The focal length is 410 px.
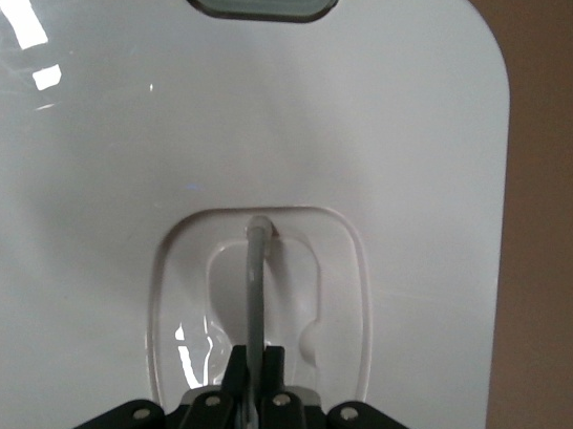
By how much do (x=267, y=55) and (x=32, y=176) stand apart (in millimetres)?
102

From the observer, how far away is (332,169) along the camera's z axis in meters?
0.173

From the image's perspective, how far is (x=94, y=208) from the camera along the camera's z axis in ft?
0.527

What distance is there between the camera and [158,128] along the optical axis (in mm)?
160

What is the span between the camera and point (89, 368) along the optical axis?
164 mm

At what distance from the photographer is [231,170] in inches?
6.56

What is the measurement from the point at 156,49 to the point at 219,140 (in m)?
0.041

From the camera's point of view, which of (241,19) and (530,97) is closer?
(241,19)

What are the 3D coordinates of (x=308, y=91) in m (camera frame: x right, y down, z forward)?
(0.009, -0.050, 0.167)

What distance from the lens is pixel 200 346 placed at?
17.3 cm

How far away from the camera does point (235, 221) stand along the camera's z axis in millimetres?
171

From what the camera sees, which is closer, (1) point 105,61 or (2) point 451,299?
(1) point 105,61

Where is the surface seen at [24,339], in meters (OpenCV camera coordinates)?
(-0.105, 0.050, 0.159)

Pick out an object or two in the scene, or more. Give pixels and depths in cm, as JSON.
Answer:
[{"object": "white lid", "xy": [102, 184], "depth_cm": 16.0}, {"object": "thin handle", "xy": [255, 278], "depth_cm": 16.1}]

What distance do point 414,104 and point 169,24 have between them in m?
0.103

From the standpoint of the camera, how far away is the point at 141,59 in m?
0.156

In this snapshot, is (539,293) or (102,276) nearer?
(102,276)

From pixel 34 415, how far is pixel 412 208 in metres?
0.183
